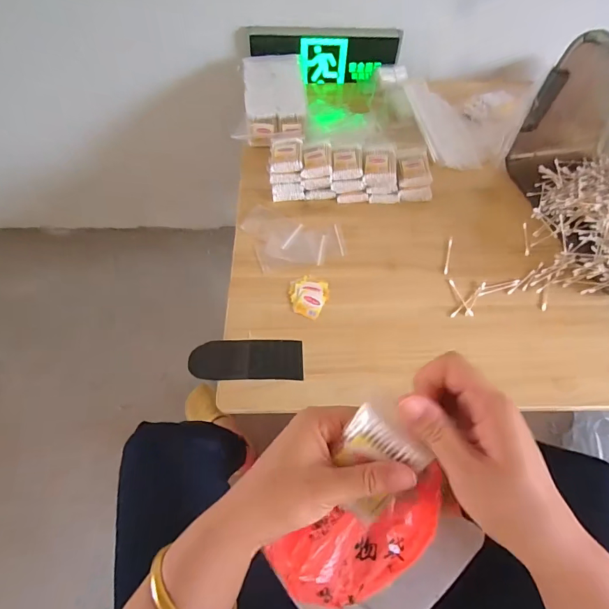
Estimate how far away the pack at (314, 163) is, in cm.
71.2
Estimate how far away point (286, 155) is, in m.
0.705
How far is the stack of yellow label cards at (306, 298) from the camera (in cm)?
63.9
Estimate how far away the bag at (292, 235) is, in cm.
69.3
